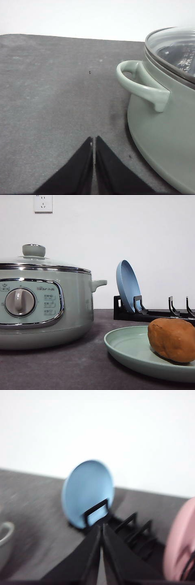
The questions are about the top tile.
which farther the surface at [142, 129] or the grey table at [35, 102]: The grey table at [35, 102]
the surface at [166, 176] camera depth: 8.2 inches
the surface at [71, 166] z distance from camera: 3.4 inches
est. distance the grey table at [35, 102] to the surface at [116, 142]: 7.1 inches
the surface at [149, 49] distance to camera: 8.0 inches
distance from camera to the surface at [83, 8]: 25.7 inches
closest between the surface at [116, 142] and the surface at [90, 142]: The surface at [90, 142]
